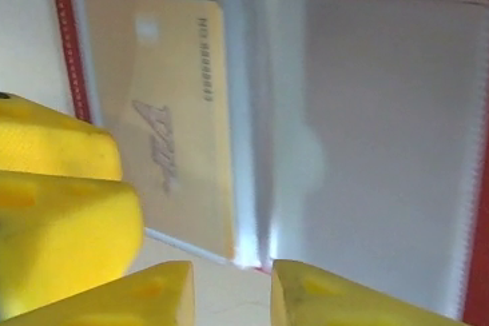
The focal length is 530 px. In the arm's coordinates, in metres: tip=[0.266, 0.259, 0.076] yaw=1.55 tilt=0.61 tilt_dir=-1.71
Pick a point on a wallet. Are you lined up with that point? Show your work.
Wallet: at (349, 122)
Going straight down, the gripper lands at: (366, 150)
Offset right in the picture ≈ -0.005 m
Offset up in the picture ≈ 0.007 m
Picture right, in the arm's axes = (cos(yaw), sin(yaw)) = (cos(1.55), sin(1.55)) = (0.021, 1.000)
Picture up, in the arm's axes = (-sin(yaw), cos(yaw)) = (-1.000, 0.021)
Move = offset right × picture right + offset up × picture up = -0.005 × (0.021, 1.000) + 0.007 × (-1.000, 0.021) = (-0.007, -0.005) m
Target = tip + move = (0.266, 0.259) + (-0.007, -0.005) = (0.259, 0.254) m
Length of the move = √((-0.007)² + (-0.005)²) = 0.009 m
Lined up (within 0.02 m)? 0.009 < 0.02, so yes
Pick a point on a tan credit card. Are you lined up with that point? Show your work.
Tan credit card: at (155, 46)
Going straight down, the gripper lands at: (366, 150)
Offset right in the picture ≈ -0.062 m
Offset up in the picture ≈ 0.021 m
Picture right, in the arm's axes = (cos(yaw), sin(yaw)) = (cos(1.55), sin(1.55)) = (0.021, 1.000)
Picture up, in the arm's axes = (-sin(yaw), cos(yaw)) = (-1.000, 0.021)
Move = offset right × picture right + offset up × picture up = -0.062 × (0.021, 1.000) + 0.021 × (-1.000, 0.021) = (-0.022, -0.062) m
Target = tip + move = (0.266, 0.259) + (-0.022, -0.062) = (0.244, 0.197) m
Length of the move = √((-0.022)² + (-0.062)²) = 0.066 m
Lined up (within 0.02 m)? 0.066 ≥ 0.02, so no
